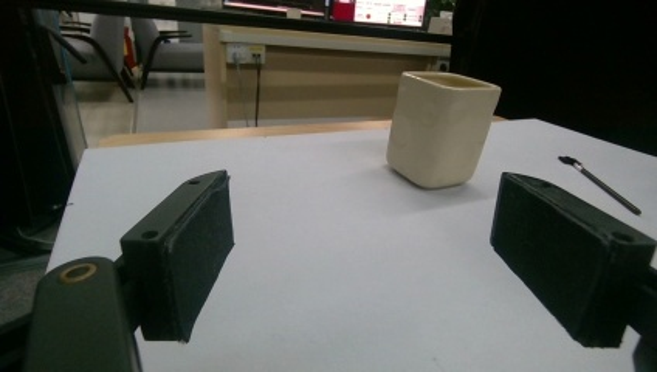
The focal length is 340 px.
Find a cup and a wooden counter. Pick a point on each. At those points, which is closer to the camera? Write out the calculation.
Cup: at (442, 129), depth ≈ 32.4 cm
Wooden counter: at (326, 76), depth ≈ 169.4 cm
Comparison: 32.4 < 169.4
Answer: cup
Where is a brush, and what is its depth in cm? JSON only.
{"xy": [601, 183], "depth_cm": 42.3}
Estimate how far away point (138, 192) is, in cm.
30.2
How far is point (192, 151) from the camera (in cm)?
39.1
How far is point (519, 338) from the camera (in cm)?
20.0
